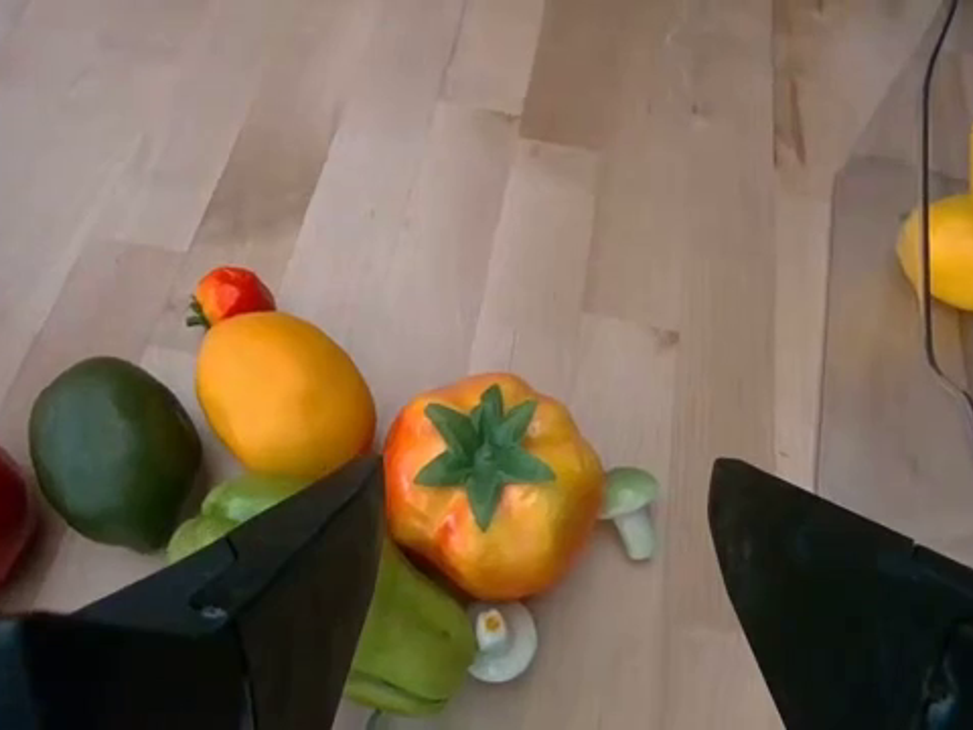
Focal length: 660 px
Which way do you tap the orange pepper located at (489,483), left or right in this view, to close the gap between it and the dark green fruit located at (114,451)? left
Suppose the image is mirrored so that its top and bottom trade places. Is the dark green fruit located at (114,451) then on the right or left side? left
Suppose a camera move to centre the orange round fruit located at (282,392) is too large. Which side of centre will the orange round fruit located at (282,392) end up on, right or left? right
